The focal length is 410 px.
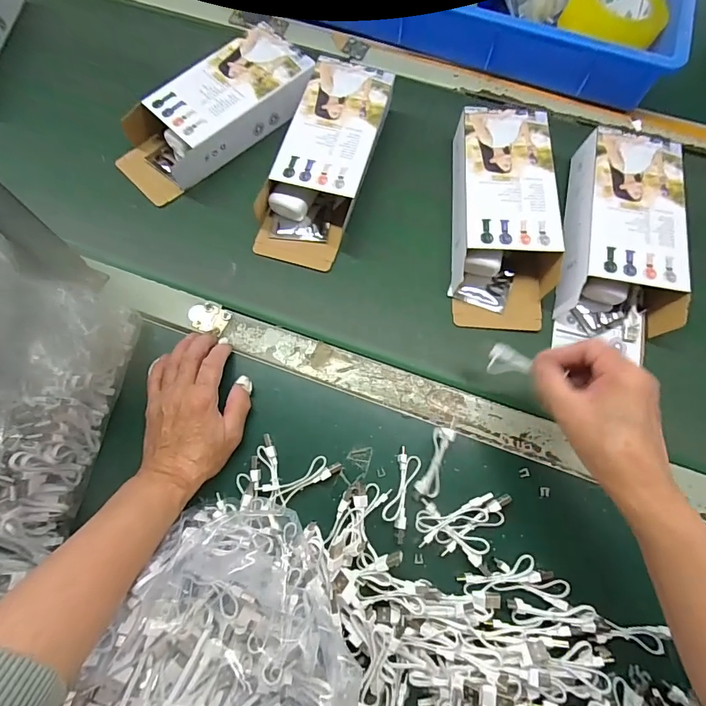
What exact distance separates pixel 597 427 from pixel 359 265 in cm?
28.7

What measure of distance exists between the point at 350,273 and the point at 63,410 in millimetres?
299

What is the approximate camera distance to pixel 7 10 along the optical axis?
559mm

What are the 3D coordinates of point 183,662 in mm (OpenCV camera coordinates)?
(-121, 221, 293)

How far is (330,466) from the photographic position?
0.381 metres

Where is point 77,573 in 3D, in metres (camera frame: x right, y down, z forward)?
(-0.165, 0.132, 0.246)

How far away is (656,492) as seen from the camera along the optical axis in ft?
0.863

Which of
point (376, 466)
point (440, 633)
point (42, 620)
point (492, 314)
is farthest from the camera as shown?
point (492, 314)

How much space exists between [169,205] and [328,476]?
0.370 meters

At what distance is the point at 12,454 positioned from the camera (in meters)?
0.312

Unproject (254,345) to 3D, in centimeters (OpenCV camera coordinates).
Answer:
(-10.4, -0.8, 43.2)

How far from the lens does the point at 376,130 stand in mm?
467

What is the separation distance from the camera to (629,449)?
271 millimetres

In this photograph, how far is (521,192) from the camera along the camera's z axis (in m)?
0.439

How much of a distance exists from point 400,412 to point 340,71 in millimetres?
410

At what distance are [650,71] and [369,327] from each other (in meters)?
0.445

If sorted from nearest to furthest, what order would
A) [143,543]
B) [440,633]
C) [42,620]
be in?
[42,620] → [143,543] → [440,633]

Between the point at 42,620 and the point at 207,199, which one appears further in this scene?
the point at 207,199

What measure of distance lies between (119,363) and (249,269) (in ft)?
0.546

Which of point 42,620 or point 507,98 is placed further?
point 507,98

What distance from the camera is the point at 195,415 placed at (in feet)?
1.186

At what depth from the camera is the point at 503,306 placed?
44.7 centimetres

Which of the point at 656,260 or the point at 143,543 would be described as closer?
the point at 143,543
